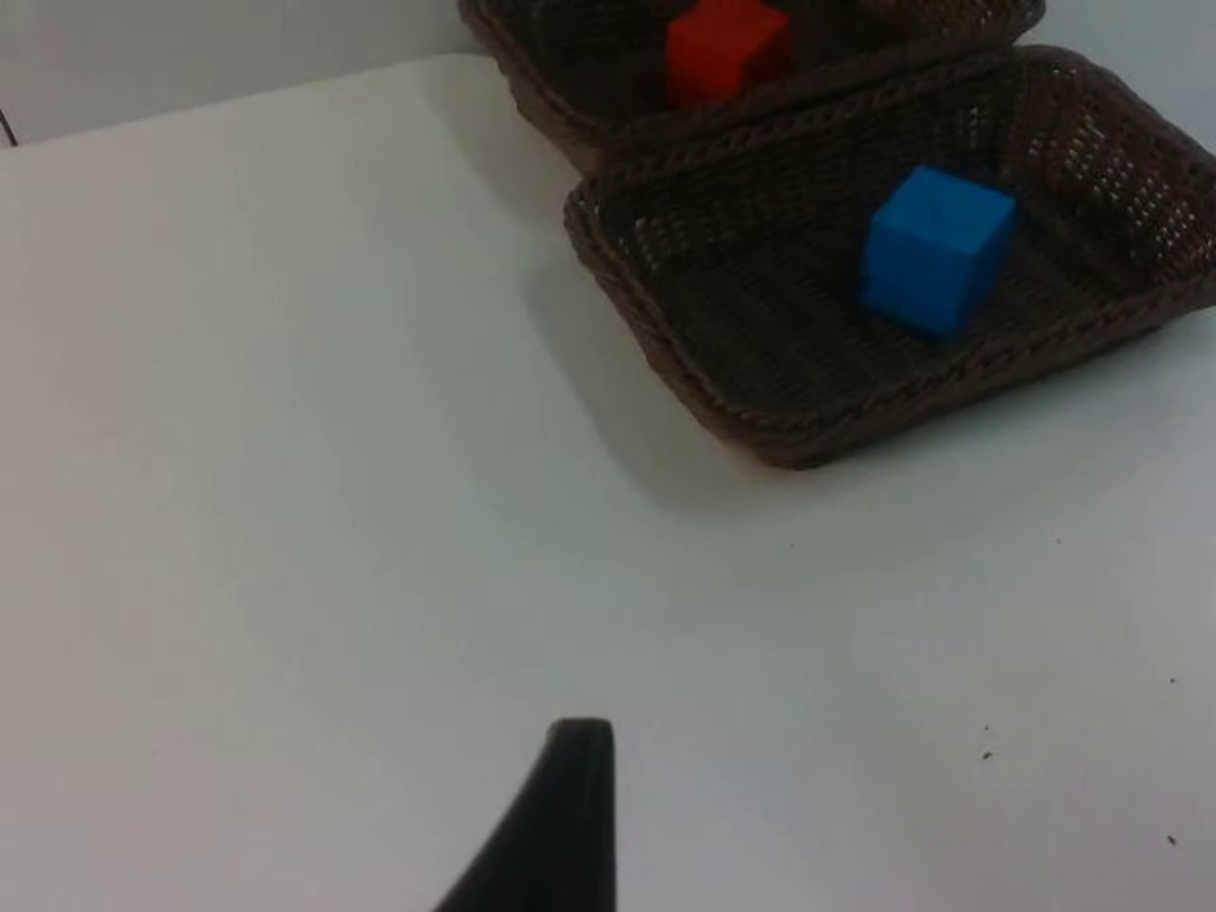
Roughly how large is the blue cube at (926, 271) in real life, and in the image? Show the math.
Real span ≈ 6.9 cm
Edge pixels: (908, 323), (959, 180)
Span in the image = √((959 − 908)² + (323 − 180)²) = 152 px
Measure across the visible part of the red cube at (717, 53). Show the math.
Real span ≈ 6.8 cm
Edge pixels: (667, 53), (791, 53)
Span in the image = 791 − 667 = 124 px
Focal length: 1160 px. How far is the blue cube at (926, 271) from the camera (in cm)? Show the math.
Depth = focal length × real span ÷ span in the image = 1160 × 6.9 ÷ 152 = 52.7 cm
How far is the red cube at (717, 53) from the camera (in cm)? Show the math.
Depth = focal length × real span ÷ span in the image = 1160 × 6.8 ÷ 124 = 63.6 cm
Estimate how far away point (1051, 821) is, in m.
0.413
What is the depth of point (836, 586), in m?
0.479
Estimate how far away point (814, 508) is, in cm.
50.6
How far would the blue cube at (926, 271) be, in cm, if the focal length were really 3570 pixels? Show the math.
Depth = focal length × real span ÷ span in the image = 3570 × 6.9 ÷ 152 = 162.1 cm
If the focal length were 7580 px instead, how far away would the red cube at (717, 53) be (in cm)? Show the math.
Depth = focal length × real span ÷ span in the image = 7580 × 6.8 ÷ 124 = 415.7 cm
